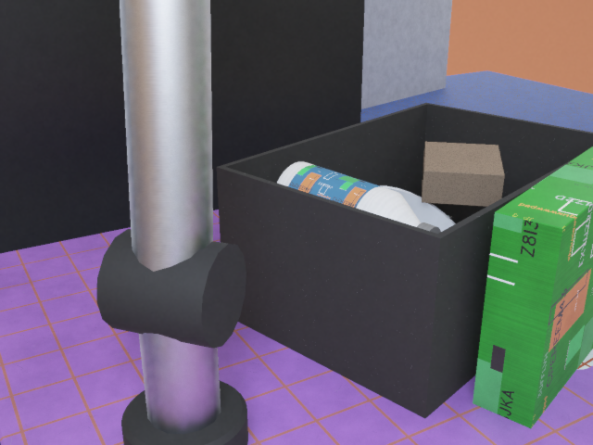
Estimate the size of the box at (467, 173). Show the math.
Physical span ≈ 8.7 cm
Edge pixels: (422, 171), (504, 176)
Span in pixels = √((504 - 422)² + (176 - 171)²) = 82 px
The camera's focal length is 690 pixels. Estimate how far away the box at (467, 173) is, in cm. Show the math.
Distance from the camera = focal length × physical span / span in pixels = 690 × 8.7 / 82 = 73.2 cm
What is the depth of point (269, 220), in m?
0.657
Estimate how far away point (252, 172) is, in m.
0.720
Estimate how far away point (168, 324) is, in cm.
47.4
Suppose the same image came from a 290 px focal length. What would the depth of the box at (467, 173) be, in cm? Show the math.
Distance from the camera = focal length × physical span / span in pixels = 290 × 8.7 / 82 = 30.8 cm
